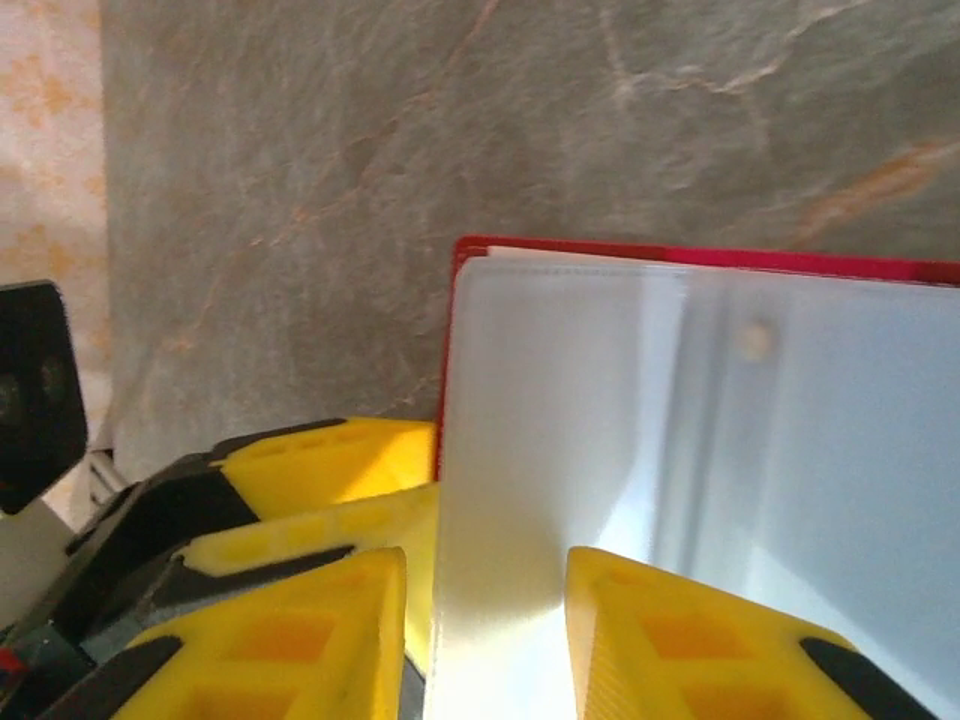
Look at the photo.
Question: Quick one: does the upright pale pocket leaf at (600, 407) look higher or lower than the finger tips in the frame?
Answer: higher

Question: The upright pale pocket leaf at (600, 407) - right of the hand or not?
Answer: yes

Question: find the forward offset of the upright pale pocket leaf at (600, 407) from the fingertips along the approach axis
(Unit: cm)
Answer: 2.6

